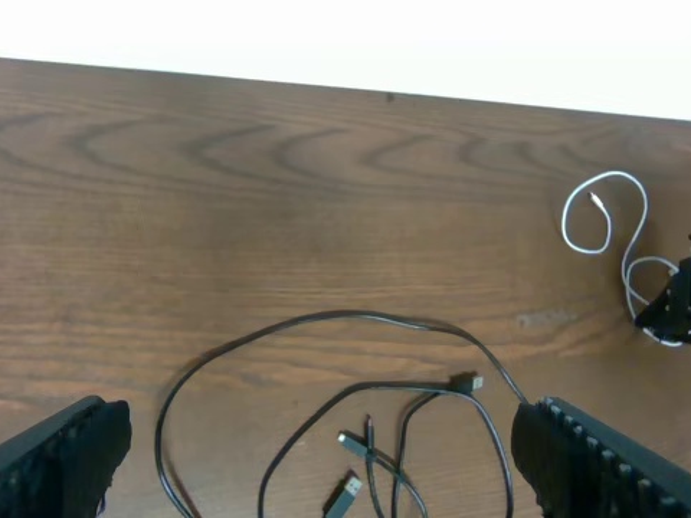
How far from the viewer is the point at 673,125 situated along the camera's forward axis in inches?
29.93

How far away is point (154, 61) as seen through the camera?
496mm

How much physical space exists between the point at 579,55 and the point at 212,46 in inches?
17.71

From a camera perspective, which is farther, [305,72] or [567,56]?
[567,56]

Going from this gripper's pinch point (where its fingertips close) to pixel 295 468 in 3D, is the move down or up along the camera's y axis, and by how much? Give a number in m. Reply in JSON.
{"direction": "down", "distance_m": 0.148}

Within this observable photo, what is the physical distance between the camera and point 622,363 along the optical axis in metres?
0.553

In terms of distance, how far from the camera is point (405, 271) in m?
0.510

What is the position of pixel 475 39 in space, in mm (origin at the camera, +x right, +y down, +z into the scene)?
(150, -254, 545)

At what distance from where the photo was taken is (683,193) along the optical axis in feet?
2.307

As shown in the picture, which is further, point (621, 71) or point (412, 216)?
point (621, 71)

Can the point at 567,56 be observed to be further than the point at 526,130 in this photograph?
No

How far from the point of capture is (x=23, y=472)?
0.065 m

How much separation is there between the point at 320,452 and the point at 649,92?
685 mm

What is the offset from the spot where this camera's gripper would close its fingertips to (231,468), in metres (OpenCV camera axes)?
(-0.091, 0.142, 0.292)

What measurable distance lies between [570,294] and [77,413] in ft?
1.907

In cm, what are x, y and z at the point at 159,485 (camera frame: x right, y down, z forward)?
(-15.0, 18.2, 36.6)

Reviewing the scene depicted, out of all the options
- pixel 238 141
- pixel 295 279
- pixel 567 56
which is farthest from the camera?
pixel 567 56

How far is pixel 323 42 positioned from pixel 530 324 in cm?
38.9

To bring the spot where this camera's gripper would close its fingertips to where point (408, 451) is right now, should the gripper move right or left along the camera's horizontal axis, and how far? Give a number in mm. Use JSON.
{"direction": "right", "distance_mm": 63}

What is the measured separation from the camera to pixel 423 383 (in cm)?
46.8

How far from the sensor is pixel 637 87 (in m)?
0.677

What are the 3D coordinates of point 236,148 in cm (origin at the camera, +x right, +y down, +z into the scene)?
(-11.8, -11.9, 50.3)

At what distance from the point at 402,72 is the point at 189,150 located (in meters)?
0.275

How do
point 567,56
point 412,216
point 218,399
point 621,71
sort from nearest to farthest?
point 218,399 → point 412,216 → point 567,56 → point 621,71

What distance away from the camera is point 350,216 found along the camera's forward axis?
51.5 cm

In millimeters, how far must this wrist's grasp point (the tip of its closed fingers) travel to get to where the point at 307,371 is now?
350

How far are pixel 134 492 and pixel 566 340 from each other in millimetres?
464
